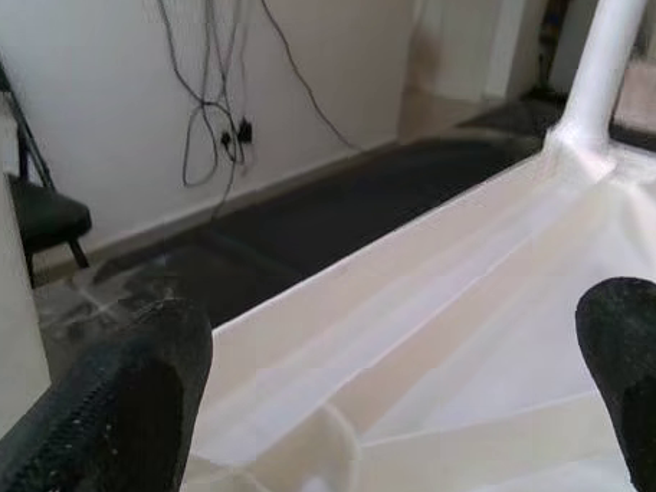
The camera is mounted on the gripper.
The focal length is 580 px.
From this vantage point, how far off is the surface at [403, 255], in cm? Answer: 27.4 centimetres
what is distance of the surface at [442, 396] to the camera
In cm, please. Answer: 20.8 centimetres
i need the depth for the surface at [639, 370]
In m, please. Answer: 0.079 metres
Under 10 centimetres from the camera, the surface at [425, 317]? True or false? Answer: false
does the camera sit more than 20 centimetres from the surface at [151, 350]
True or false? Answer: false
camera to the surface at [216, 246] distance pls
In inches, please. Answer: 13.7 inches
